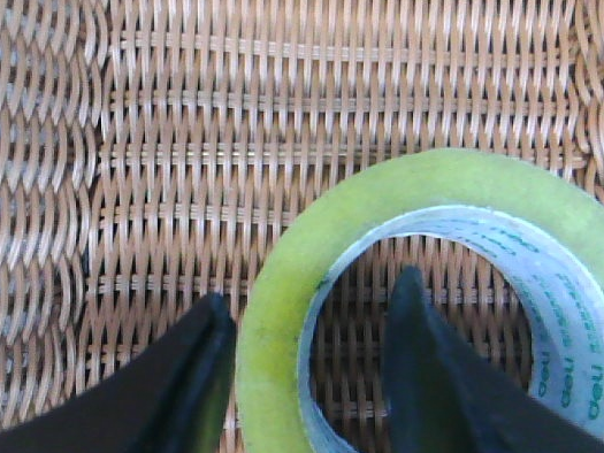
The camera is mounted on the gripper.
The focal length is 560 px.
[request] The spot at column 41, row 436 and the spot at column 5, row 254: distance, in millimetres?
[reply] 114 mm
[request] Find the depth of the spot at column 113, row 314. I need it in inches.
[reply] 7.6 in
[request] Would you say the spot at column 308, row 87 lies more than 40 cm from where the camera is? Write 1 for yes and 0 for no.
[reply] 0
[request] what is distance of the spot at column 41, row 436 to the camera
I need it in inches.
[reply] 2.7 in
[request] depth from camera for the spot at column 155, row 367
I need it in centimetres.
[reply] 8.8 cm
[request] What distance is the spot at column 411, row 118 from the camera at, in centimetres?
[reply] 20.5 cm
